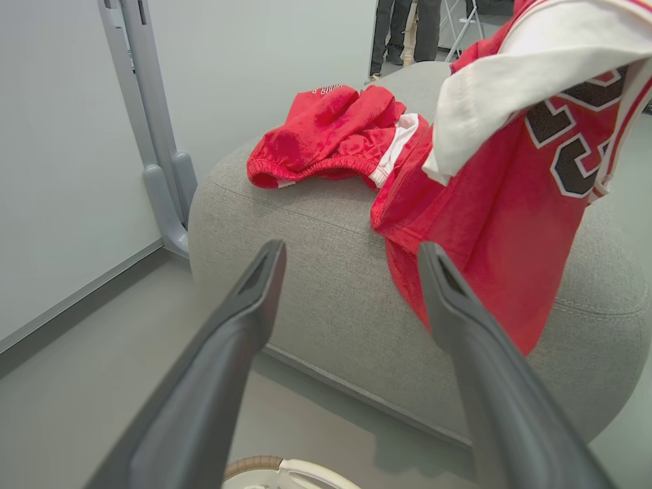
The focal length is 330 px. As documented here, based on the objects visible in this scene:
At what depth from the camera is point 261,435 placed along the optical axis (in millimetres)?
470

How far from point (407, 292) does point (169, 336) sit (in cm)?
44.2

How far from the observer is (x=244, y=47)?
71.6cm

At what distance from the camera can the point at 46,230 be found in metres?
0.497

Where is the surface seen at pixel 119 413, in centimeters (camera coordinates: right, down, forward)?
(-28.7, 23.6, 47.4)

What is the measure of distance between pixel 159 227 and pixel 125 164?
0.143m

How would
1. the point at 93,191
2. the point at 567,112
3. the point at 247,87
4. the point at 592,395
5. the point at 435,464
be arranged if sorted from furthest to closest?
the point at 247,87, the point at 93,191, the point at 435,464, the point at 592,395, the point at 567,112

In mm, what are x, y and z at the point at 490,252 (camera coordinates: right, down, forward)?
(130, 7, 260)

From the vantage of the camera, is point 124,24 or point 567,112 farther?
point 124,24

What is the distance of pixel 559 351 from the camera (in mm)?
285

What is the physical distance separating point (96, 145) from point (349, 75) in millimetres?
905

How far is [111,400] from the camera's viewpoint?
19.10 inches

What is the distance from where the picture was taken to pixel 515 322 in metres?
0.262

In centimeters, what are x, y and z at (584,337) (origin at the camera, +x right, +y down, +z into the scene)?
(22.3, 8.1, 27.7)

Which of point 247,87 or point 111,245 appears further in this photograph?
point 247,87

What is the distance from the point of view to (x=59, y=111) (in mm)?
458

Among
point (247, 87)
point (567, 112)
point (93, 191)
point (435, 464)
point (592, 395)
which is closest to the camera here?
point (567, 112)

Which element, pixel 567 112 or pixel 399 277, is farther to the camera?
pixel 399 277

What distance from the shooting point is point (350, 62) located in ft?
3.733

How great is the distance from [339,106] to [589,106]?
0.252 m

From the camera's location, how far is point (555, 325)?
0.928 ft

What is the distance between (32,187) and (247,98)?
465mm

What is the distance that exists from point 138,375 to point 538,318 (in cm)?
54.0
